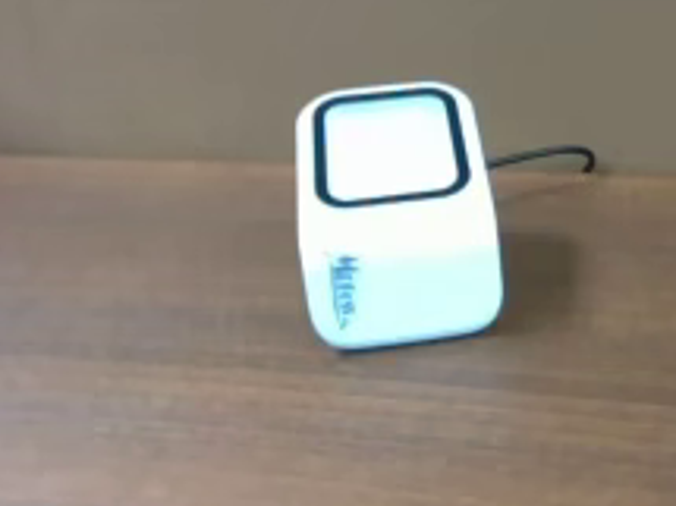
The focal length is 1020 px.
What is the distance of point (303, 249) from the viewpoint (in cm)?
46.5

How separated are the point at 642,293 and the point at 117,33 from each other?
39.4 centimetres

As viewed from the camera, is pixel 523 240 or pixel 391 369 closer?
pixel 391 369

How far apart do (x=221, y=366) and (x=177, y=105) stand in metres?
0.274

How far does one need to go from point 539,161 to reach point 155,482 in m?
0.321

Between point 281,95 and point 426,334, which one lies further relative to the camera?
point 281,95

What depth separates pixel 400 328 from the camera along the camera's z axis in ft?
1.551

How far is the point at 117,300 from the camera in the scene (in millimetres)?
562

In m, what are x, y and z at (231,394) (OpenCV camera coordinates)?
(-0.042, 0.060, 0.466)

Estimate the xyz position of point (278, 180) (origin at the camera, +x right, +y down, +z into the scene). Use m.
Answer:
(-0.034, -0.046, 0.673)

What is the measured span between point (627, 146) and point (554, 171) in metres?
0.049

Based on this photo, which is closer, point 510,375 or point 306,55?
point 510,375

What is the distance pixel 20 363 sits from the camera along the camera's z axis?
522 millimetres

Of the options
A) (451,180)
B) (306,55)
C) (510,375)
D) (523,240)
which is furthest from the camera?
(306,55)

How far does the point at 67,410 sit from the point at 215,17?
28.9cm

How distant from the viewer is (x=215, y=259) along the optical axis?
1.933 feet

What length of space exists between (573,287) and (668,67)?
0.531 ft

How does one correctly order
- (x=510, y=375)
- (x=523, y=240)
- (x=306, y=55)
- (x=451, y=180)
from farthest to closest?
(x=306, y=55)
(x=523, y=240)
(x=451, y=180)
(x=510, y=375)

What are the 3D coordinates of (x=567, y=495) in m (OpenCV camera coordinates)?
(0.084, 0.089, 0.368)

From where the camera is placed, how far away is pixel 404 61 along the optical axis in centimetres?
63.3

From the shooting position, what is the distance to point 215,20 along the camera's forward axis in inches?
26.36

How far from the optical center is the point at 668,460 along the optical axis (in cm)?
37.2

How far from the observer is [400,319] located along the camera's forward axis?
1.545 feet
